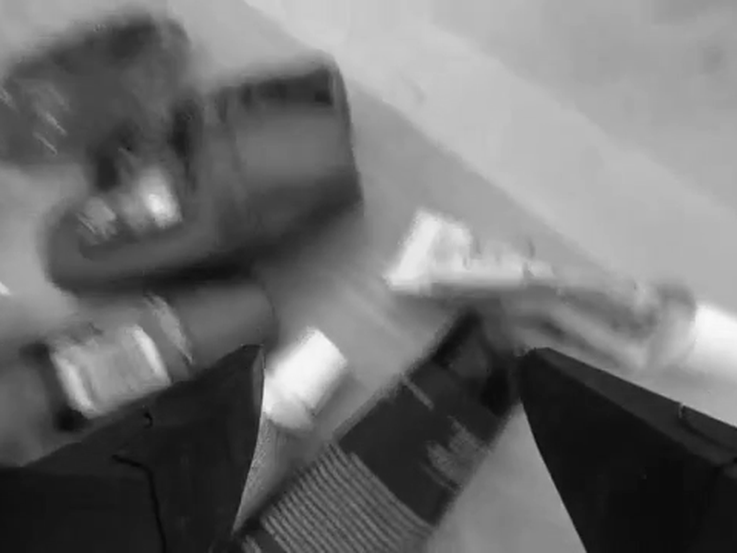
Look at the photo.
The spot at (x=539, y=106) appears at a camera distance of 17.8 cm.
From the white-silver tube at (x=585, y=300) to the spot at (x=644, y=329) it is 1.5 cm.
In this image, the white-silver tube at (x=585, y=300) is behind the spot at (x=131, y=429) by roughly 6.5 cm.
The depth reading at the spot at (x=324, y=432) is 13.6 cm.
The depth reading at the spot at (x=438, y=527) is 12.2 cm.
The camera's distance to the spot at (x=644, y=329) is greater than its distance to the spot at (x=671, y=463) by 5.9 cm.
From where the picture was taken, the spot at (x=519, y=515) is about 12.6 cm away.
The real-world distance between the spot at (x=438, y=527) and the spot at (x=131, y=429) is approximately 8.5 cm.
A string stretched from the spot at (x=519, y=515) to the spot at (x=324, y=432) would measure 5.3 cm.
